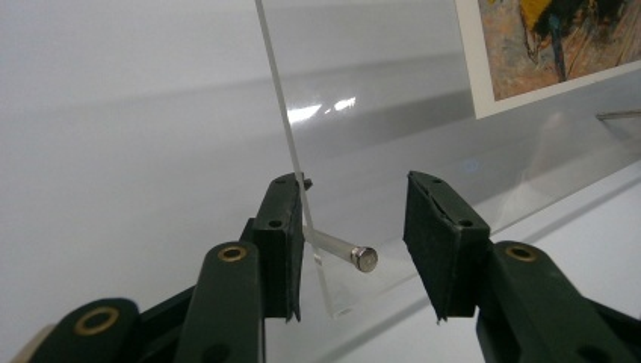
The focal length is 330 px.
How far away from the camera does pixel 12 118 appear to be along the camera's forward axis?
0.165 meters

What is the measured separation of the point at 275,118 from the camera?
20.4 centimetres

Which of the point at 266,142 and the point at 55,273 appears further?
the point at 266,142

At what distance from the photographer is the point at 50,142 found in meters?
0.162

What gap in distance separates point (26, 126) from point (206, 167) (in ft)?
0.299

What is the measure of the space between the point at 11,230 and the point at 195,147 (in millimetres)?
83

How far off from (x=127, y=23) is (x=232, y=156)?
142 millimetres

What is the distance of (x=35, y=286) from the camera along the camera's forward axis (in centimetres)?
12.3

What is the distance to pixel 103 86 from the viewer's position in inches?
7.51

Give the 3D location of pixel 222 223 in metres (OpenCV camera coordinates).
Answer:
(-0.046, 0.019, 0.155)

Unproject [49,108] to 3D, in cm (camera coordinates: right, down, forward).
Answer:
(-14.5, -3.9, 17.4)

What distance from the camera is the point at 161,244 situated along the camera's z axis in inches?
5.61

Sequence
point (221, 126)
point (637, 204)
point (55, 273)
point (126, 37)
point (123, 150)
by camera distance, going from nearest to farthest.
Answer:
point (55, 273) < point (123, 150) < point (221, 126) < point (126, 37) < point (637, 204)

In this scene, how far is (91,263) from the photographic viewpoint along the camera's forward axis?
132 mm

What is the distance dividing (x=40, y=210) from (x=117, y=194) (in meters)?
0.029

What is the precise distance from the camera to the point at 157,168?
0.165m

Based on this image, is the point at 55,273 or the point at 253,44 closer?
the point at 55,273
